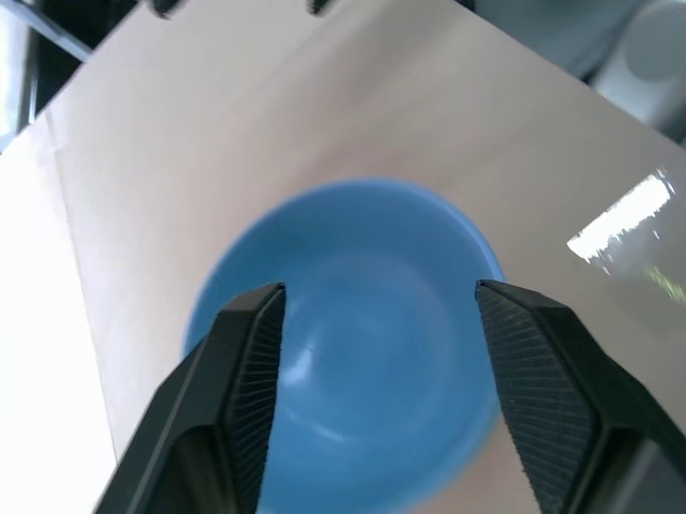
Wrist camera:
Operator: When you look at this photo, can you tell me which of the two, the spot at 346,320 or the spot at 242,59, is positioned farther away from the camera that took it?
Robot: The spot at 242,59.
Operator: whether the spot at 87,418 is farther from the viewer than the spot at 371,139
(yes/no)
Robot: Yes.
Operator: What's the depth of the spot at 336,277 in this frame in meters?
Robot: Roughly 0.221 metres.
